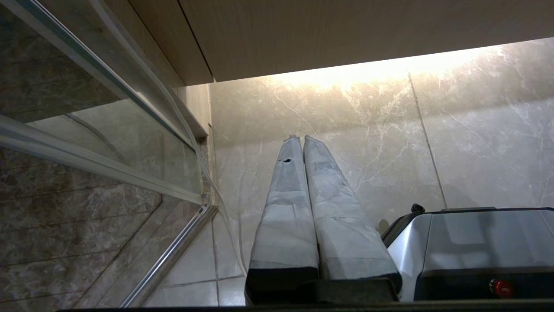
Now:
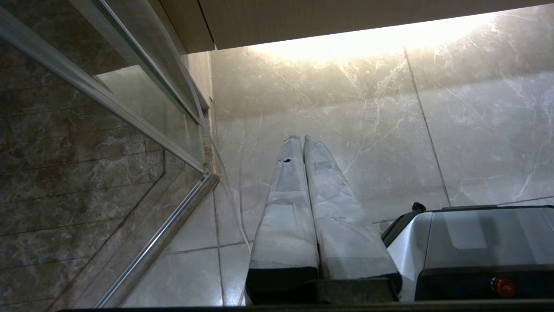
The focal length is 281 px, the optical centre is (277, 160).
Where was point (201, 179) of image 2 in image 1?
[200, 211]
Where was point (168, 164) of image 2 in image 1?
[165, 193]
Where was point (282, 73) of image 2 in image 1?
[283, 97]
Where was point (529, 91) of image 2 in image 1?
[536, 118]
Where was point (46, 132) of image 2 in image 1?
[40, 158]
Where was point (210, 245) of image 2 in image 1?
[208, 279]
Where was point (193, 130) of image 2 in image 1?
[191, 158]
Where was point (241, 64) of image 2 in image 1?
[241, 88]
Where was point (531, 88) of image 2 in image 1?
[538, 115]
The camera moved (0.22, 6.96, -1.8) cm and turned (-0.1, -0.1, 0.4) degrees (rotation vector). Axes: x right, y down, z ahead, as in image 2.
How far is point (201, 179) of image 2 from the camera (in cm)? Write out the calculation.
Same point in image 1: (200, 211)
Lens distortion: small
With the camera's turn undone = (200, 211) rotated by (0.1, 0.1, -0.4) degrees = (201, 211)
Disparity in y = 211 - 179 = 32 px
Pixels from centre = 211 - 160 = 51 px
Depth = (focal length * move down - pixels from centre * move ahead) / disparity = (281 * 6.96 - 51 * (-1.8)) / 32 = (1955.76 - (-91.8)) / 32 = 2047.56 / 32 = 64.0 cm
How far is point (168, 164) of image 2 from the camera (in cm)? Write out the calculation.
Same point in image 1: (165, 193)
Lens distortion: small
With the camera's turn undone = (165, 193) rotated by (0.1, 0.1, -0.4) degrees = (166, 193)
Disparity in y = 193 - 164 = 29 px
Pixels from centre = 193 - 160 = 33 px
Depth = (focal length * move down - pixels from centre * move ahead) / disparity = (281 * 6.96 - 33 * (-1.8)) / 29 = (1955.76 - (-59.4)) / 29 = 2015.16 / 29 = 69.5 cm
